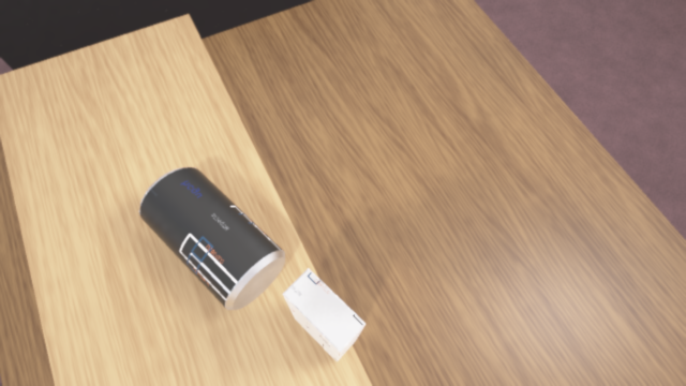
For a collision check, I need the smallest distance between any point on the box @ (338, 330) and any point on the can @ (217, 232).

approx. 4 cm

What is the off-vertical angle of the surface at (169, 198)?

approx. 81°

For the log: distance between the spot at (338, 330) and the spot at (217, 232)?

approx. 13 cm

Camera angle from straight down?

approx. 25°

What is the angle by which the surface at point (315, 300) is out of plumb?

approx. 90°

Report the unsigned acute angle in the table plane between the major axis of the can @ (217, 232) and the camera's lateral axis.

approx. 43°

